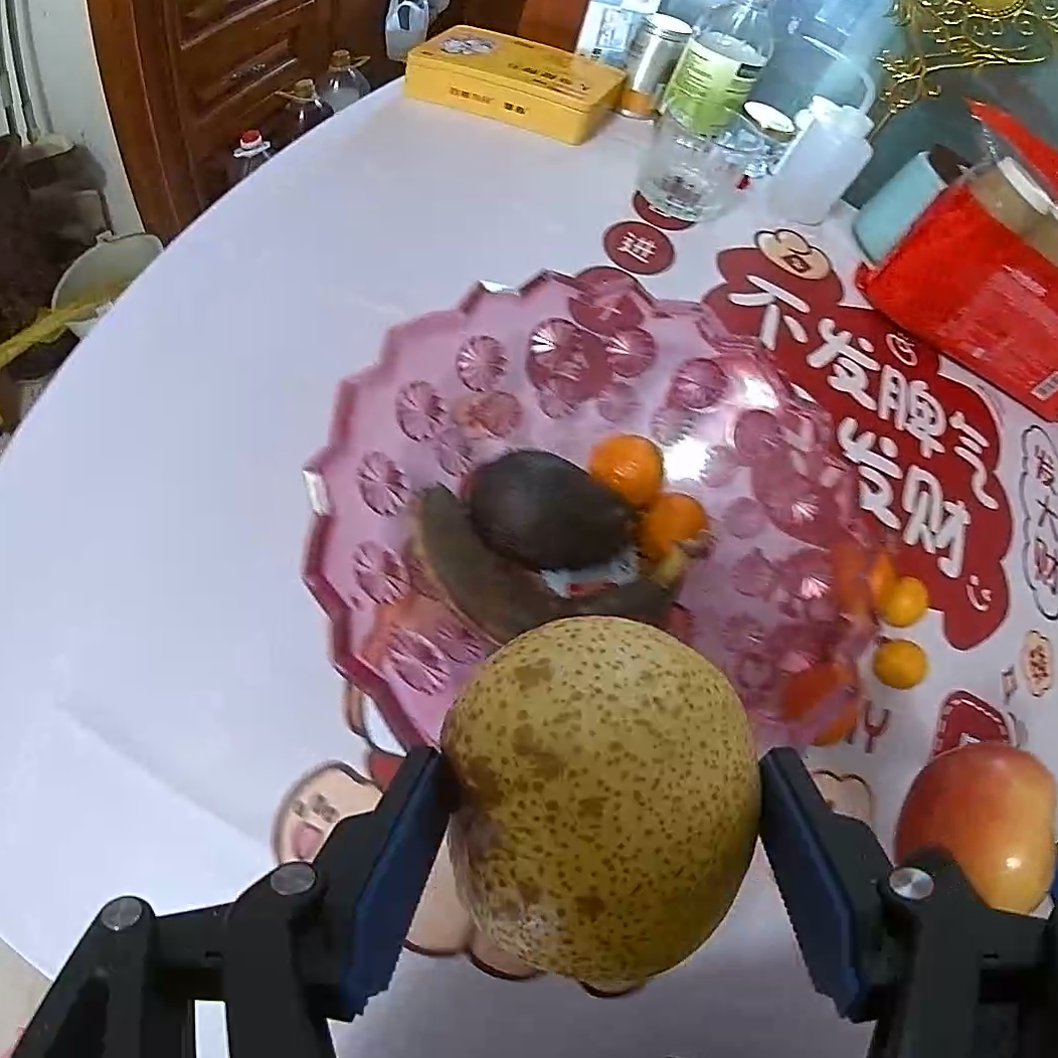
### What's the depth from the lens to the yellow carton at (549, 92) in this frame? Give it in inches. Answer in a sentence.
Along the camera's viewing axis, the yellow carton at (549, 92) is 15.3in out.

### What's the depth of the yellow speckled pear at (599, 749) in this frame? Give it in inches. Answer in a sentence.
Along the camera's viewing axis, the yellow speckled pear at (599, 749) is 3.8in out.

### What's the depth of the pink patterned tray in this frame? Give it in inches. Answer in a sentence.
Along the camera's viewing axis, the pink patterned tray is 12.7in out.

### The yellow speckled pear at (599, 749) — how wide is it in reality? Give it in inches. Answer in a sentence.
A gripper closing on the yellow speckled pear at (599, 749) needs an opening of about 2.2in.

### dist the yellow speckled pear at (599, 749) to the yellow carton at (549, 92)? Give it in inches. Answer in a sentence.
From the yellow speckled pear at (599, 749) to the yellow carton at (549, 92) it is 21.4in.

